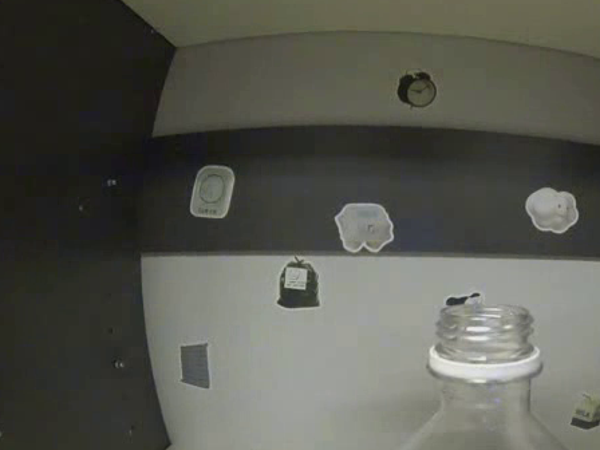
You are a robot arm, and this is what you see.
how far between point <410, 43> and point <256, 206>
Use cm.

I get 19.6 centimetres.

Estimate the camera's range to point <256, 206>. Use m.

It's 0.346 metres away.

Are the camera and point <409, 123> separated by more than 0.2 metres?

yes

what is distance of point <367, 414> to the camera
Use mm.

The depth is 319 millimetres.

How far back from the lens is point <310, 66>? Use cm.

Depth: 34.8 centimetres.

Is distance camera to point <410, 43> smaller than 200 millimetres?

no

